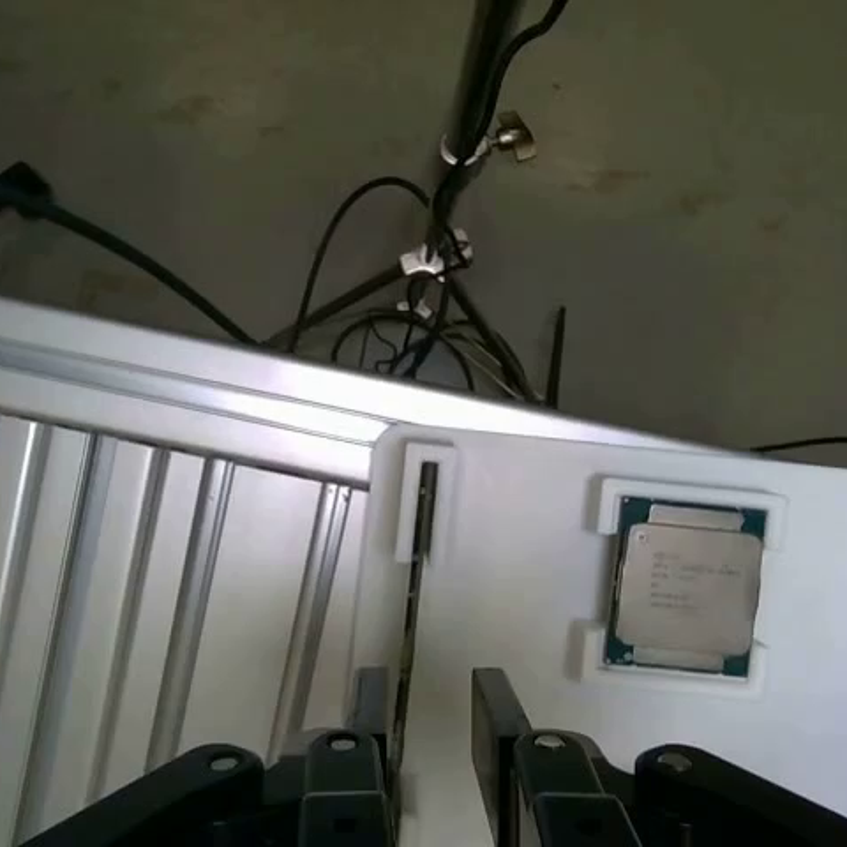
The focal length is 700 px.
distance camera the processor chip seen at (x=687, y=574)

It's 210 mm away.

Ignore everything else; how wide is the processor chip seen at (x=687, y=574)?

Best guess: 43 mm.

